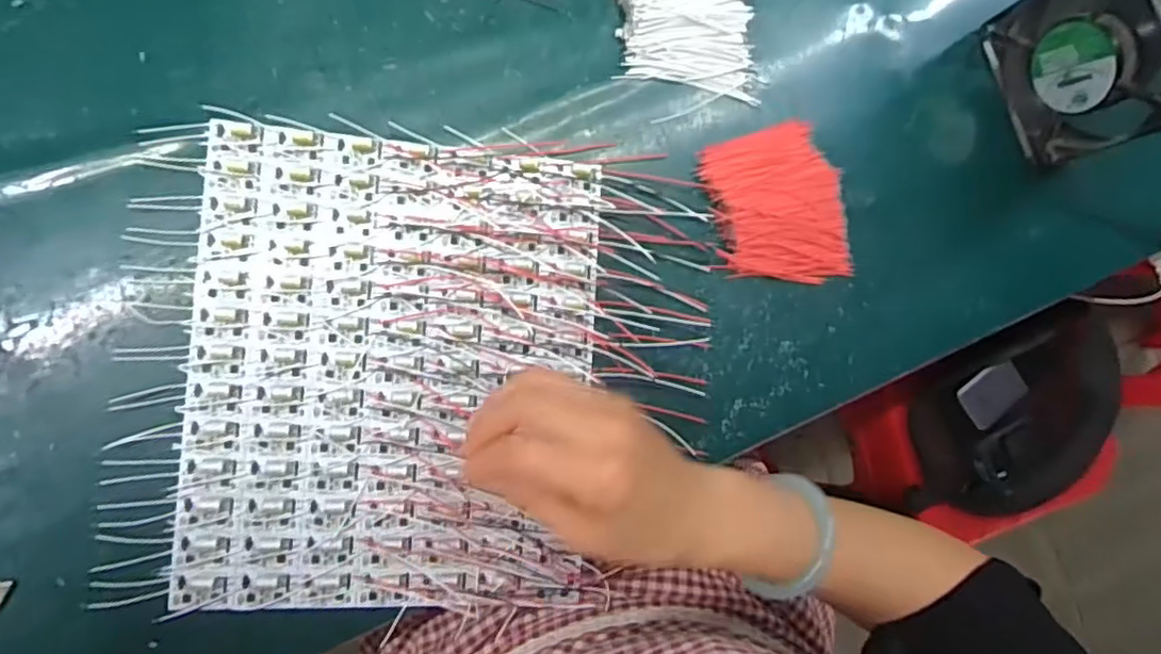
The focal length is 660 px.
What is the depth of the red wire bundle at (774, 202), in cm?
46.5
